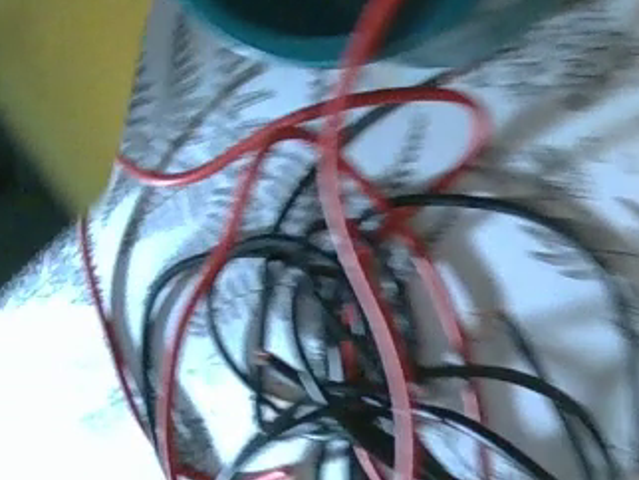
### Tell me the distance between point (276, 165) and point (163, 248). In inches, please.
2.0 in.

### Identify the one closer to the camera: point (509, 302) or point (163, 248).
Point (509, 302).

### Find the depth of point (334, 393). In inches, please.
8.7 in.

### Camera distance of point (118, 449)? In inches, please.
10.5 in.

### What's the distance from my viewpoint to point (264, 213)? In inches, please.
9.3 in.

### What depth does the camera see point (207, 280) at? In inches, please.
9.5 in.

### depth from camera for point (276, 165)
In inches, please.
9.2 in.

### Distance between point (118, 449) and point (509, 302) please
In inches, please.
5.8 in.

